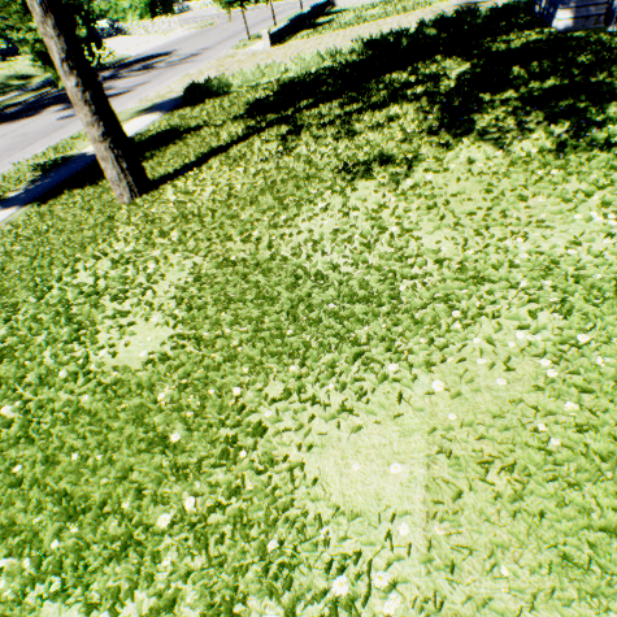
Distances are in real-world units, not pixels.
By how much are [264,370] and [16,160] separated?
1591 cm

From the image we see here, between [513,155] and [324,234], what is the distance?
3.11 meters

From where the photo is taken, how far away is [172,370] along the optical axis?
15.0ft

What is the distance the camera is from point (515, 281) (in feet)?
13.4

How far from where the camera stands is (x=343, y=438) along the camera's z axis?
3.33m

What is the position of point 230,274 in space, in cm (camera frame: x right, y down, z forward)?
(-102, -46, 564)

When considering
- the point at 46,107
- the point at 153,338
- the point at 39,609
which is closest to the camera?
the point at 39,609

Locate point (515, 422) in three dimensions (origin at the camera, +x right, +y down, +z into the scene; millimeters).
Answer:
(1540, 843, 3026)

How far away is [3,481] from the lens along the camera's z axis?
157 inches

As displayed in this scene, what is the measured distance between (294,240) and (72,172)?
10199 mm

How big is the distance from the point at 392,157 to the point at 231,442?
215 inches

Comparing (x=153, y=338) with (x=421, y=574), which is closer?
(x=421, y=574)

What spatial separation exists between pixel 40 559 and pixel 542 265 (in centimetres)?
503

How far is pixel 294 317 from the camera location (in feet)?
15.0

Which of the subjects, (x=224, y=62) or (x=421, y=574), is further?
(x=224, y=62)

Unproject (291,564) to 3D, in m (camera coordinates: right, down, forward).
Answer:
(-0.10, 1.63, 2.73)

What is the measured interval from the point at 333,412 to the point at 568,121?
627 centimetres

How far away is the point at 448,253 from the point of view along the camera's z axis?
470cm

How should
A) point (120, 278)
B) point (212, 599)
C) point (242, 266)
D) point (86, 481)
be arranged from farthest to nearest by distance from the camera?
point (120, 278) → point (242, 266) → point (86, 481) → point (212, 599)

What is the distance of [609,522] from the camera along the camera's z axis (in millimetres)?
2385

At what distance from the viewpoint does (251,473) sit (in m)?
3.28

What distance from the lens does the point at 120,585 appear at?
9.78ft

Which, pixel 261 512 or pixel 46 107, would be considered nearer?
pixel 261 512
